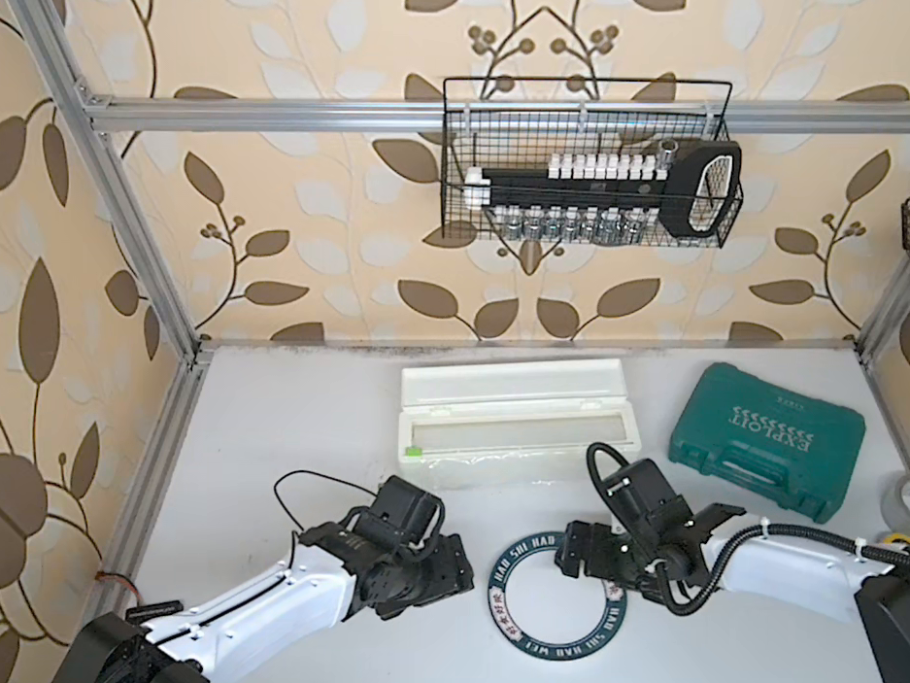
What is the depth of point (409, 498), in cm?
69.7
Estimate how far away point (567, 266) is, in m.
1.140
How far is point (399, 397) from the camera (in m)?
1.052
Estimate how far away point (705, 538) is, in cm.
66.1
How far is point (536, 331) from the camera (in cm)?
125.2
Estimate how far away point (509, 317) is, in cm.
122.5
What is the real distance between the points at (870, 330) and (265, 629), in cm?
111.6
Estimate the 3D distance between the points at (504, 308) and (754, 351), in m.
0.436
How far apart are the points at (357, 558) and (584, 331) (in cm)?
73.8
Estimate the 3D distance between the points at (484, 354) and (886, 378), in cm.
70.0
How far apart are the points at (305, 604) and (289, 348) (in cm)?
75.8
